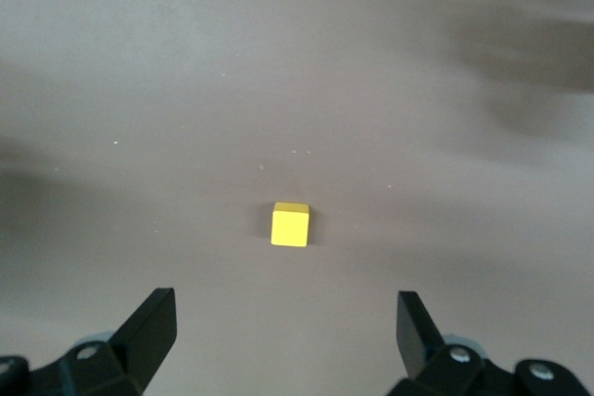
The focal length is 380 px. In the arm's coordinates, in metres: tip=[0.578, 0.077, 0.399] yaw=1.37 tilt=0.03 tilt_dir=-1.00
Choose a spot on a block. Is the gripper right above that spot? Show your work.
Block: at (289, 222)
Spot straight below the gripper: (310, 166)
Offset right in the picture ≈ -0.028 m
Offset up in the picture ≈ -0.072 m
Picture right, in the arm's axes = (cos(yaw), sin(yaw)) = (cos(1.37), sin(1.37)) = (0.199, 0.980)
Picture up, in the arm's axes = (-sin(yaw), cos(yaw)) = (-0.980, 0.199)
Move = offset right · picture right + offset up · picture up = -0.028 · (0.199, 0.980) + (-0.072) · (-0.980, 0.199) = (0.065, -0.042) m
Goal = tip + move = (0.578, 0.077) + (0.065, -0.042) = (0.643, 0.035) m
Distance to move = √(0.065² + (-0.042)²) = 0.077 m
Lined up (within 0.02 m)? 0.077 ≥ 0.02, so no
